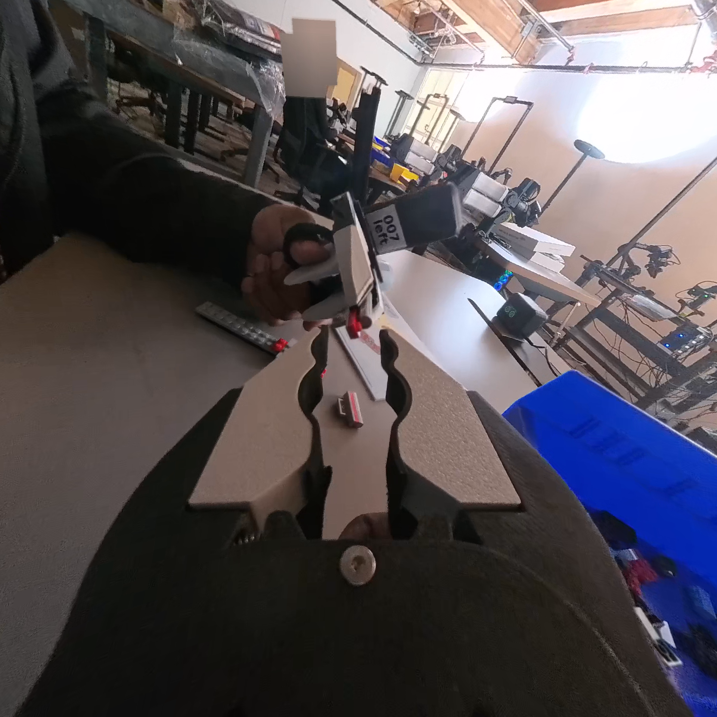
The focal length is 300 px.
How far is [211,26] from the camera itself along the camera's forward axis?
1147mm

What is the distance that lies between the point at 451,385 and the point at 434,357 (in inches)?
11.58

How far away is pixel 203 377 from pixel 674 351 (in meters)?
2.827

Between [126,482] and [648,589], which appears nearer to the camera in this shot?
[126,482]

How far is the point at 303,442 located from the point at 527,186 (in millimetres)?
1544

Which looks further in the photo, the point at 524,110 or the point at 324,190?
the point at 524,110

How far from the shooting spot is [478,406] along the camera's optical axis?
90 millimetres

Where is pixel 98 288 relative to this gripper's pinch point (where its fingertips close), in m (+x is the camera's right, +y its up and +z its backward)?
(-0.202, 0.040, -0.082)

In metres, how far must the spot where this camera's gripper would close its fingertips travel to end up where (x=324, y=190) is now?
2.918

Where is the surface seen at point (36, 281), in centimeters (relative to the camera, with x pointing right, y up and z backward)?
(-23.0, 5.5, -21.5)

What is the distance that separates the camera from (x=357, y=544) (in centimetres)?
5.4

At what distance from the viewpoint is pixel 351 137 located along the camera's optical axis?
334.9 centimetres

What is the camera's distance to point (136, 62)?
75.11 inches

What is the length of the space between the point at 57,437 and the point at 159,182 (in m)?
0.224

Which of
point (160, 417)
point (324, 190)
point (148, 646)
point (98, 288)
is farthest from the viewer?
point (324, 190)

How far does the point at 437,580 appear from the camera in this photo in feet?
0.161

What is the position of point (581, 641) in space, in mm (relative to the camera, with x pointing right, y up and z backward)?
(32, -41, -43)

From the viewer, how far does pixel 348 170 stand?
257.2cm

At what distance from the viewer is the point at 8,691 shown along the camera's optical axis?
9.8cm

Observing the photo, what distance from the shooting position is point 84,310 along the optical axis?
0.708 feet

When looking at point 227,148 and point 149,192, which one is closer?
point 149,192

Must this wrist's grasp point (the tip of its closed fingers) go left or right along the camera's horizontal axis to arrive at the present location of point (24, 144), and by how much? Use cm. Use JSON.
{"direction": "left", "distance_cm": 21.0}

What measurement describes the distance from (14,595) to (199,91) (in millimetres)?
2630

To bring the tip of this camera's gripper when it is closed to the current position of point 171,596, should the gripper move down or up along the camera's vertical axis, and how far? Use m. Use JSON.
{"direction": "down", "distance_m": 0.051}

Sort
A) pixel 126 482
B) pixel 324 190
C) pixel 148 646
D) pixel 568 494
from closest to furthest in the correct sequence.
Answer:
pixel 148 646
pixel 568 494
pixel 126 482
pixel 324 190

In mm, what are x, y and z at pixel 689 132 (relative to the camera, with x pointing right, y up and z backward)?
(3215, 2197, -2918)

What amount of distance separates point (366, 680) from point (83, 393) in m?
0.212
